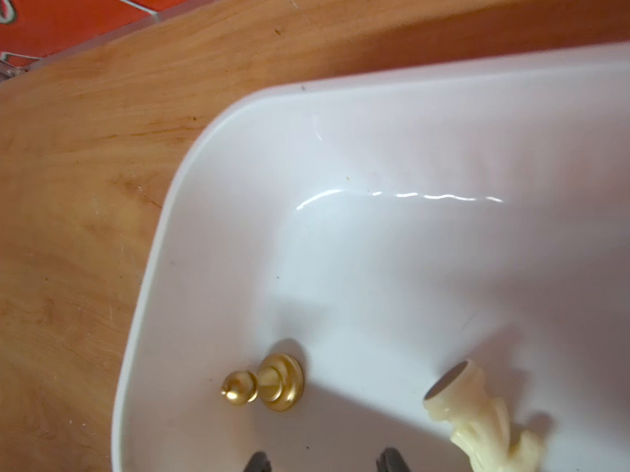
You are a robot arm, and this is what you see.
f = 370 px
(1) To slide the cream knight at pixel column 487, row 434 toward the gold pawn at pixel column 263, row 390, which way do I push it, left or right, from the camera's view? Format: JSON
Solution: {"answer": "left"}
(2) Which way should I push the cream knight at pixel column 487, row 434 to get it closer to the gold pawn at pixel column 263, row 390: left or right, from the camera's view? Format: JSON
Solution: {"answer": "left"}
(3) Suppose the white storage box at pixel column 153, row 259 gets flicked horizontally so it crosses the whole picture before leaving. Does it go left or right? Format: JSON
Solution: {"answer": "right"}
